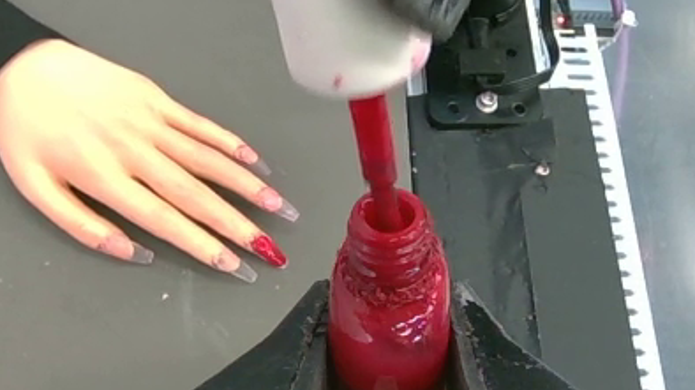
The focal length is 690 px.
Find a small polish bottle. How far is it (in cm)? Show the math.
Pixel: (390, 295)
Edge pixels: (328, 324), (450, 324)
Span in pixels = 450 - 328 = 122 px
Physical span ≈ 1.9 cm
Distance = focal length · physical span / span in pixels = 690 · 1.9 / 122 = 10.7 cm
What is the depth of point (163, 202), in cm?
34.7
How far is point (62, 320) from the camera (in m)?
0.34
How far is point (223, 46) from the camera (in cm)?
41.5
